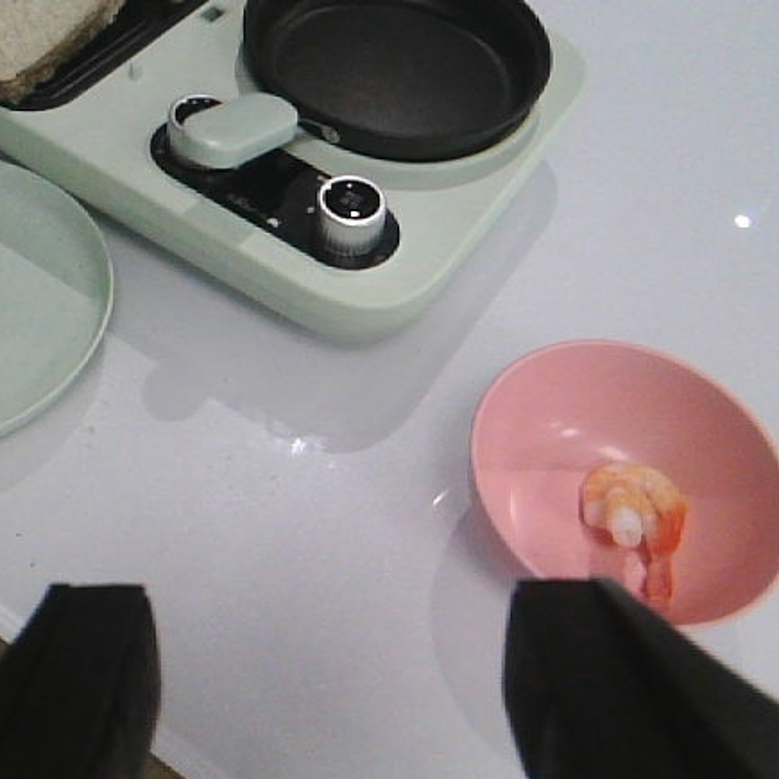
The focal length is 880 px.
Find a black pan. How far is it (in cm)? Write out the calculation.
Pixel: (398, 79)
Opposite edges: (256, 80), (547, 80)
Span in pixels = 547 - 256 = 291 px
True span ~ 15.0 cm
Depth = focal length * true span / span in pixels = 880 * 15.0 / 291 = 45.4 cm
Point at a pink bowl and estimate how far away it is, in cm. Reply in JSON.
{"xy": [581, 403], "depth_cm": 40.8}
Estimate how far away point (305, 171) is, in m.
0.43
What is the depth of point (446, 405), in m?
0.44
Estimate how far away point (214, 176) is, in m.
0.42
